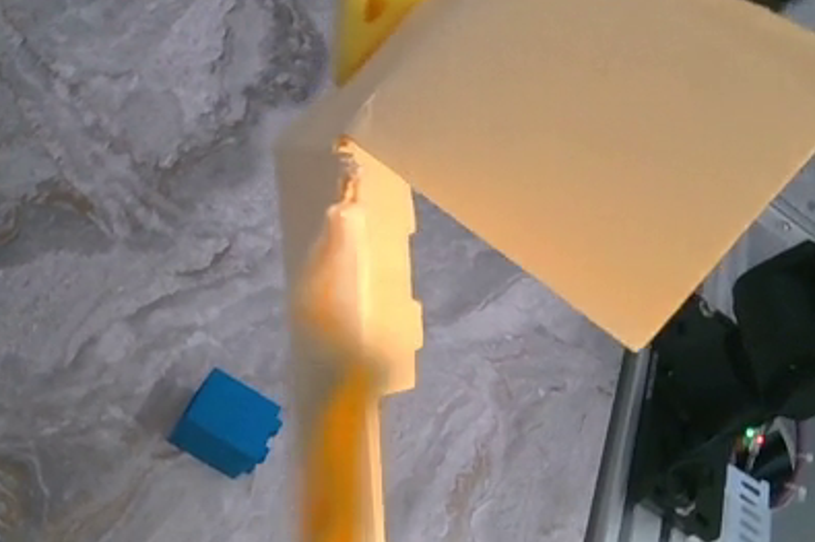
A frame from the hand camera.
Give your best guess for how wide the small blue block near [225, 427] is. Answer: 4.1 cm.
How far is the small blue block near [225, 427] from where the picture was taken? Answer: 37.7 cm.
